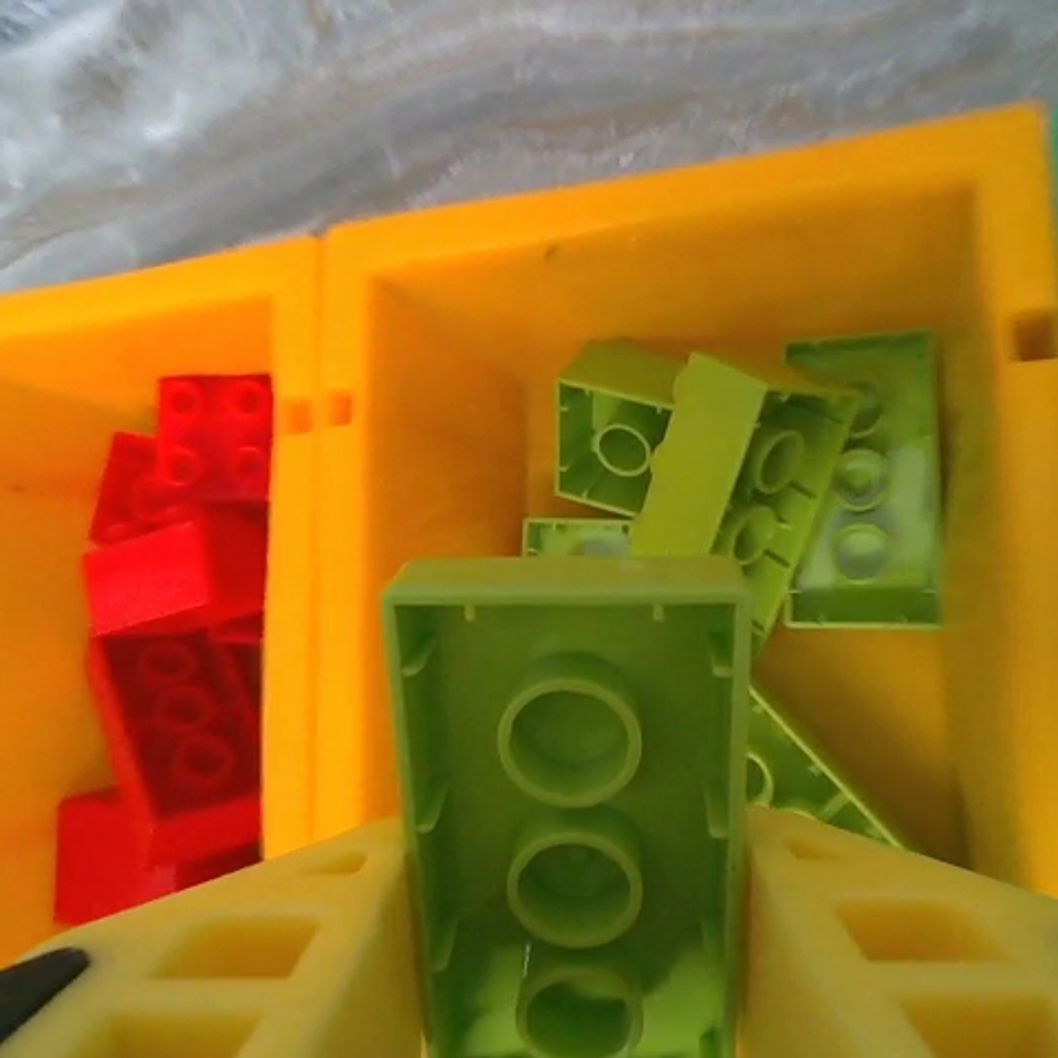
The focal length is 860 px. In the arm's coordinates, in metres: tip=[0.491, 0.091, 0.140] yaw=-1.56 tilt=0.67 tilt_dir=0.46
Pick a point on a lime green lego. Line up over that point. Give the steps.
Lime green lego: at (569, 728)
Going straight down, the gripper lands at: (577, 855)
Error right in the picture ≈ 0.005 m
Error up in the picture ≈ 0.015 m
Picture right, in the arm's axes = (cos(yaw), sin(yaw)) = (cos(-1.56), sin(-1.56)) = (0.011, -1.000)
Picture up, in the arm's axes = (-sin(yaw), cos(yaw)) = (1.000, 0.011)
Move = error right × picture right + error up × picture up = 0.005 × (0.011, -1.000) + 0.015 × (1.000, 0.011) = (0.015, -0.005) m
Goal = tip + move = (0.491, 0.091) + (0.015, -0.005) = (0.506, 0.086) m
Length of the move = √(0.015² + (-0.005)²) = 0.016 m
Lined up to begin with (within 0.02 m)? 0.016 < 0.02, so yes
